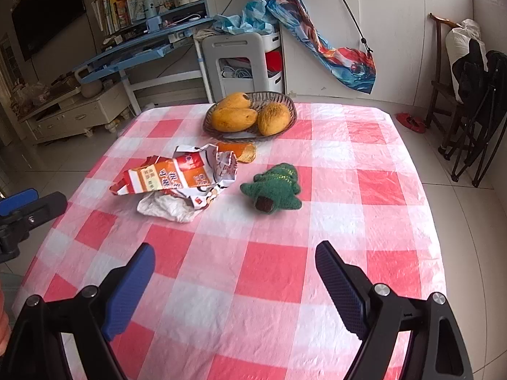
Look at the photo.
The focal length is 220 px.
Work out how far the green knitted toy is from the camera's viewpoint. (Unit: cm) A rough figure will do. 21
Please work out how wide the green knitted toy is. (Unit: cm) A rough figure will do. 5
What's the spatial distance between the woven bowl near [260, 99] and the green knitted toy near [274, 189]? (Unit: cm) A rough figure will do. 23
